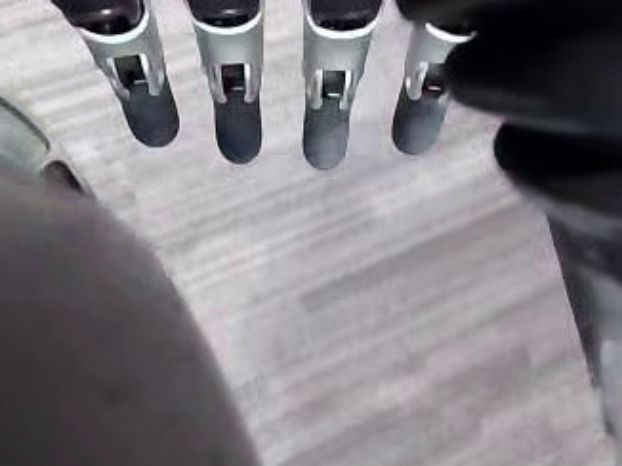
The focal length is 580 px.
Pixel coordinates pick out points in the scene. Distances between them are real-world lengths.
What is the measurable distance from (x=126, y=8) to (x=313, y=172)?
558mm

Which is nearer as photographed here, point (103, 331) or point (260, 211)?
point (103, 331)

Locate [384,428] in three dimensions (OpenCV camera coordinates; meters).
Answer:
(0.091, 0.242, 0.696)

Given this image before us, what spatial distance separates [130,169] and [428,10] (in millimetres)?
559

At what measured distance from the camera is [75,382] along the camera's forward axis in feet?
0.354

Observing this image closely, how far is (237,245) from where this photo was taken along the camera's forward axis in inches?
24.95

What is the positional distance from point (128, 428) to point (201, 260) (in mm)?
517

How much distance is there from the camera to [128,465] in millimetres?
104

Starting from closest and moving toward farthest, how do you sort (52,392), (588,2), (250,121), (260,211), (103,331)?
(588,2)
(52,392)
(103,331)
(250,121)
(260,211)

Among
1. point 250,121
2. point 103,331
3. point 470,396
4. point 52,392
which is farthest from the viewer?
point 470,396

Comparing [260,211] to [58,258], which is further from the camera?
[260,211]

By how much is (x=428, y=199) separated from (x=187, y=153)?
29.1 cm

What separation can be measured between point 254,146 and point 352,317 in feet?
1.736

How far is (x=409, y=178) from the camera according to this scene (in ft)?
2.312

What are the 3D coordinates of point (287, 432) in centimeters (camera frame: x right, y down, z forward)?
(-2.8, 23.2, 65.4)

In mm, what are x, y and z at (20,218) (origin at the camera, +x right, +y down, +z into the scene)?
(-72, -3, 144)

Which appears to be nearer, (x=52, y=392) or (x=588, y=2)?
(x=588, y=2)

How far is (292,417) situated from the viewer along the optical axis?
65.6cm

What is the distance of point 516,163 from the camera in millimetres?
78

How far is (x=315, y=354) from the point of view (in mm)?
665

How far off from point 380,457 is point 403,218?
29.4 cm

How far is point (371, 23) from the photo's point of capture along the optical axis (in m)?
0.129

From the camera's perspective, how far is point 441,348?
72.3cm
